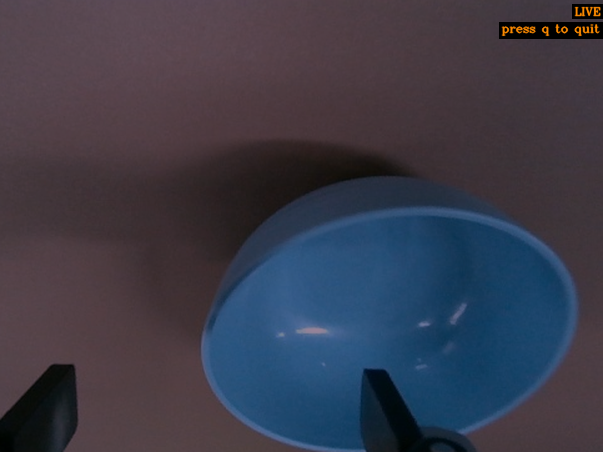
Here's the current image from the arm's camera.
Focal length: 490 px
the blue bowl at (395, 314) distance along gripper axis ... 2.5 inches.
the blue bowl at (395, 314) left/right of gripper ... Right.
